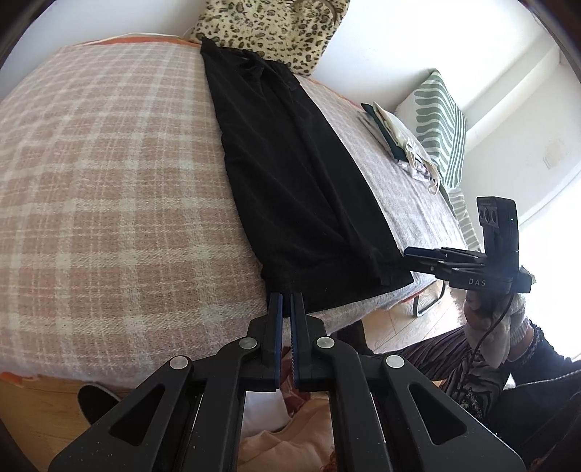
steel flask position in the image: No steel flask in this image.
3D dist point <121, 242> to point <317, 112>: 36.6 cm.
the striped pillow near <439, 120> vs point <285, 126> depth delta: 42.1 cm.
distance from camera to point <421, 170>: 49.8 cm.
